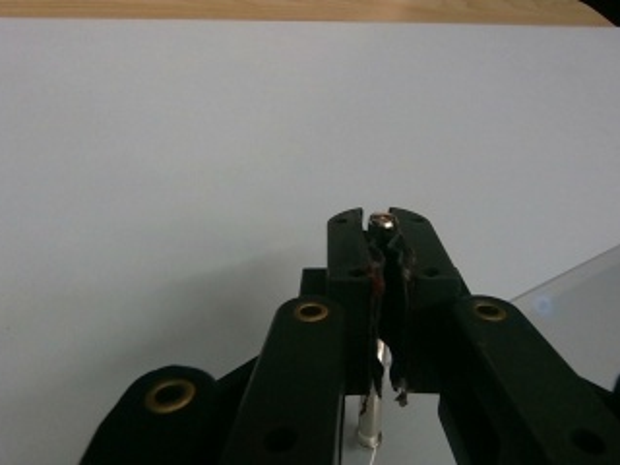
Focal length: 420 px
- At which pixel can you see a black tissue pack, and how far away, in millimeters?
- no black tissue pack visible
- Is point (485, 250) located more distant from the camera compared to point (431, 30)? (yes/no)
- no
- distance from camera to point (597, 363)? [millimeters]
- 159 mm
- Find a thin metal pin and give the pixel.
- (382, 221)
